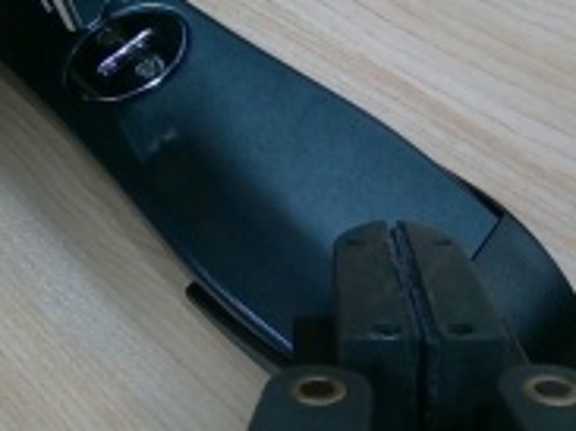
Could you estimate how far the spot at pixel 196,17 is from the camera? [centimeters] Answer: about 15.0 cm
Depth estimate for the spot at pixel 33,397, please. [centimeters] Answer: about 12.8 cm
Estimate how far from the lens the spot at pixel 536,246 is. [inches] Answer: about 4.2 in
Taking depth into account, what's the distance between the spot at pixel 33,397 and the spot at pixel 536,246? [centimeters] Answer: about 9.4 cm
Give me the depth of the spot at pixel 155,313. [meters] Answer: about 0.134 m
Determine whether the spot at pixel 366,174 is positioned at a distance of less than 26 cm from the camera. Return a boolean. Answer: true
